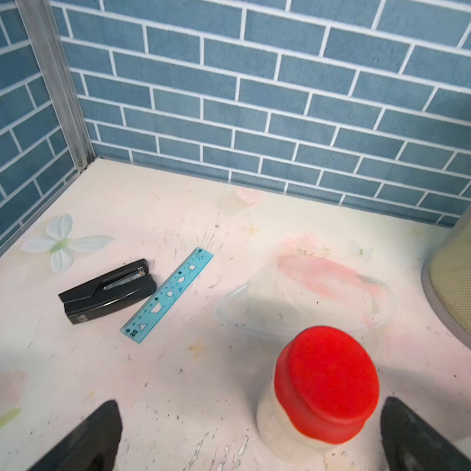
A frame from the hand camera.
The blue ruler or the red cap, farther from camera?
The blue ruler.
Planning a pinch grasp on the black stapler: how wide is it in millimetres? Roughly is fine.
45 millimeters.
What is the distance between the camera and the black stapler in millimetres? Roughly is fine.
321 millimeters.
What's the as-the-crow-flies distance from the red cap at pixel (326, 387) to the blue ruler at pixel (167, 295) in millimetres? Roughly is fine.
243 millimeters.
